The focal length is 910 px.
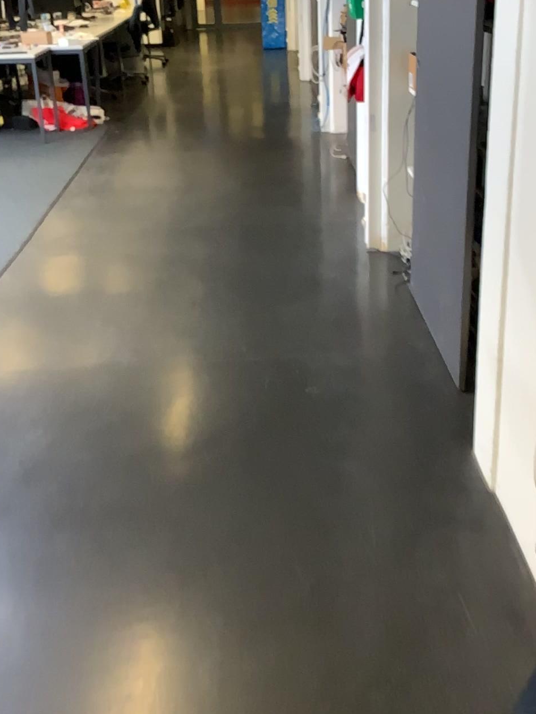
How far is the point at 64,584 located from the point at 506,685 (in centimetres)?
113

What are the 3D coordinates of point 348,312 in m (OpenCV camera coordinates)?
(0.36, -0.20, 4.00)

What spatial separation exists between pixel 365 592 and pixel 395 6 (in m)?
2.93

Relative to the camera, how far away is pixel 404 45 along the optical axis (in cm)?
421

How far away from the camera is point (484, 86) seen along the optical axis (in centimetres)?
272

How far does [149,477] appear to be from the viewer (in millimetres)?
2876

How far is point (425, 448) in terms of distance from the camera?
2957 millimetres

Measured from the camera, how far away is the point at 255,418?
3181 mm

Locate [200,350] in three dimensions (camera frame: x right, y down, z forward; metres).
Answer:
(-0.27, -0.03, 3.70)

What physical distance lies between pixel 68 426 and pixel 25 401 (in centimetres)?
27

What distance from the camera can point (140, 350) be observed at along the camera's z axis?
372 cm

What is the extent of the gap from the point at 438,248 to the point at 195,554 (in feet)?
4.96

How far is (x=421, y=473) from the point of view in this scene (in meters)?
2.82

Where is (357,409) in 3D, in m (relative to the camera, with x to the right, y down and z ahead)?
(0.31, 0.19, 3.21)

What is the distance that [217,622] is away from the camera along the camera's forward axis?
2.27m

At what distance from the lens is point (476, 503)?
105 inches
